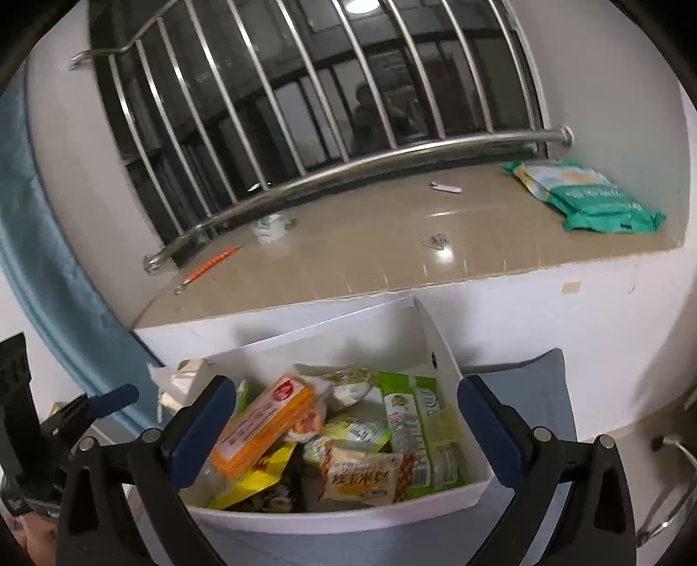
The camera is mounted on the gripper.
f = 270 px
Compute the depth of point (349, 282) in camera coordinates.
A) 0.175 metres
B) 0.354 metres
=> B
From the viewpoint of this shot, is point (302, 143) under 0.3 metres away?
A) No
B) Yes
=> A
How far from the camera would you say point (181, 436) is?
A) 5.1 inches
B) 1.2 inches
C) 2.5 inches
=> C
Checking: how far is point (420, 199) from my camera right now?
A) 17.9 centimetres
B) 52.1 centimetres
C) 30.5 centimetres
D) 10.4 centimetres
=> B
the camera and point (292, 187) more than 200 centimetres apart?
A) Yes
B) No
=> B
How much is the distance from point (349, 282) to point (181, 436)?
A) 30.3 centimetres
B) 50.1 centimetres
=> A
